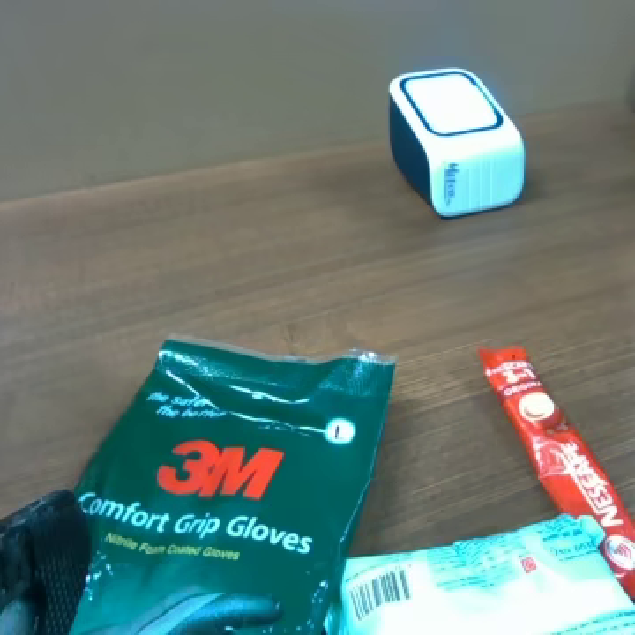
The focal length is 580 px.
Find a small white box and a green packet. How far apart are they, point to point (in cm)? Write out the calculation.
Small white box: at (452, 133), depth ~ 46.6 cm
Green packet: at (221, 491), depth ~ 25.3 cm
Difference in the image plane ~ 26.1 cm
Depth difference = 46.6 - 25.3 = 21.3 cm
Distance = sqrt(difference in the image plane**2 + depth difference**2) = sqrt(26.1**2 + 21.3**2) = 33.7 cm
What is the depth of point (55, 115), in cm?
50.4
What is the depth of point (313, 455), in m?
0.27
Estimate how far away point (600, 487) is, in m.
0.26
